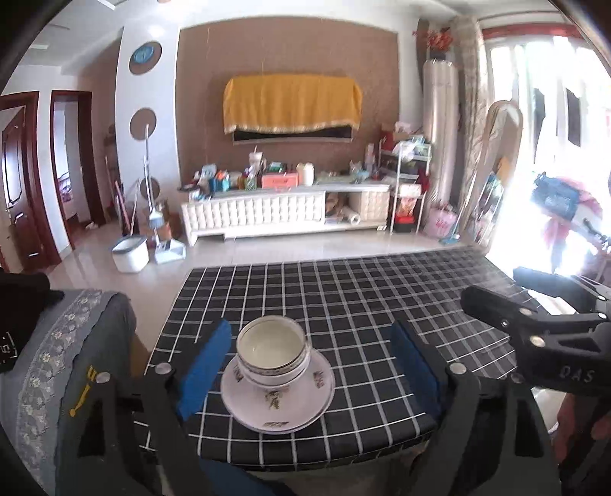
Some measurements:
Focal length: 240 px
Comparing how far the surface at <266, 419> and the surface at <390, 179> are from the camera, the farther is the surface at <390, 179>.
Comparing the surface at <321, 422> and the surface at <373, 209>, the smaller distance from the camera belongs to the surface at <321, 422>.
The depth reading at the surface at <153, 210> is 1.4m.
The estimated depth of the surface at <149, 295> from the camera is 1.2m.
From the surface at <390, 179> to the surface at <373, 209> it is 0.3m.
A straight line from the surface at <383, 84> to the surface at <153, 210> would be 2.3m long.
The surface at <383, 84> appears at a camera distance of 1.7m.
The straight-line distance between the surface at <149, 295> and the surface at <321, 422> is 1.4m.
